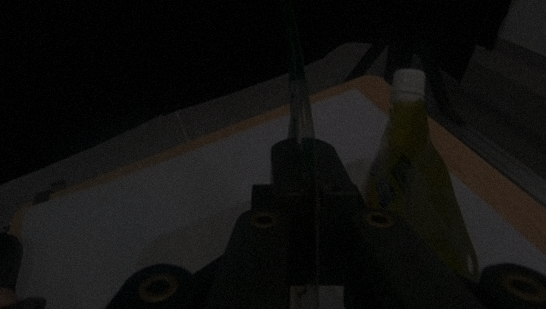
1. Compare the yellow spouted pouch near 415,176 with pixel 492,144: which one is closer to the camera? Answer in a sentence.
In this photo, of the yellow spouted pouch near 415,176 and pixel 492,144, the one closer to the camera is the yellow spouted pouch near 415,176.
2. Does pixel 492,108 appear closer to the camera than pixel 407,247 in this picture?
no
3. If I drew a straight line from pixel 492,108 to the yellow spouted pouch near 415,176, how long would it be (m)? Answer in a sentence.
Between pixel 492,108 and the yellow spouted pouch near 415,176, the distance is 1.461m.
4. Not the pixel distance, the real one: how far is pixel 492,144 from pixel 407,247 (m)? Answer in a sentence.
The distance of pixel 492,144 from pixel 407,247 is about 1.429m.
